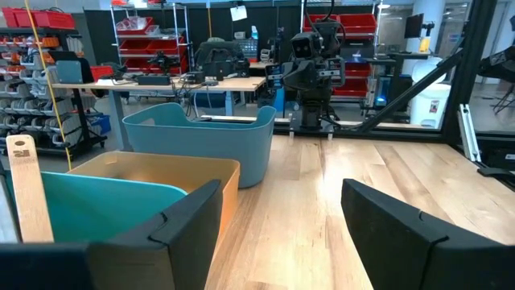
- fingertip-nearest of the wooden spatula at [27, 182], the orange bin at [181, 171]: The wooden spatula
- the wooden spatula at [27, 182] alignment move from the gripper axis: Left 9.3 inches, then down 2.4 inches
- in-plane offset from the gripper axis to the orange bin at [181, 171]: Left 5.8 inches, then down 5.5 inches
